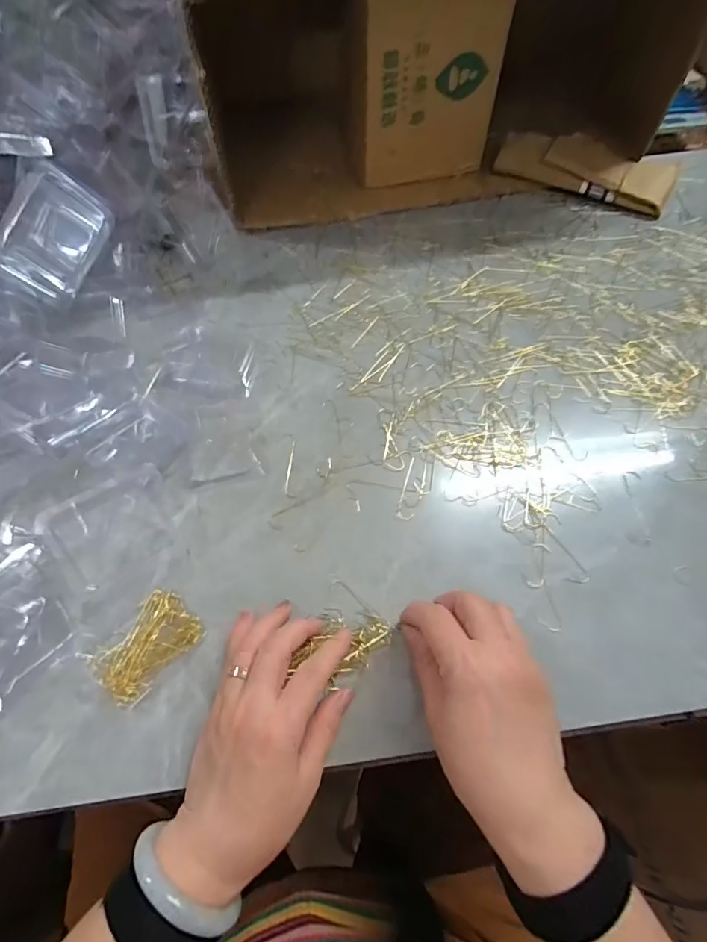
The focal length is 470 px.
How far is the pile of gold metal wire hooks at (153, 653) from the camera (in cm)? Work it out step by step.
Opposite edges: (103, 687), (186, 607)
Real size ≈ 8.2 cm
Size in pixels = √((186 − 103)² + (687 − 607)²) = 115 px
Distance from the camera = focal length × real size ÷ size in pixels = 470 × 8.2 ÷ 115 = 33.5 cm
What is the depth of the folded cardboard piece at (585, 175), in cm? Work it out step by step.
Opposite edges: (502, 142), (672, 190)
Real size ≈ 21.2 cm
Size in pixels = √((672 − 502)² + (190 − 142)²) = 177 px
Distance from the camera = focal length × real size ÷ size in pixels = 470 × 21.2 ÷ 177 = 56.3 cm
